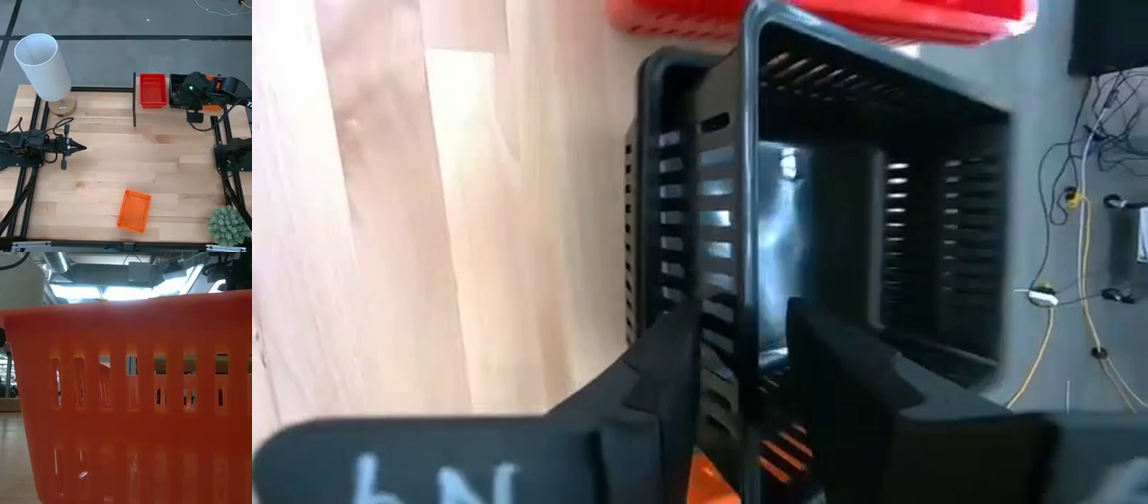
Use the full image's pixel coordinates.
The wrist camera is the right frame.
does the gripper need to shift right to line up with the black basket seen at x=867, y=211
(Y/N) Y.
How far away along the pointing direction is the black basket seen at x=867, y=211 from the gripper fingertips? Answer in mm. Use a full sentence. Along where the gripper points, the separation between its tips and the black basket seen at x=867, y=211 is 183 mm.
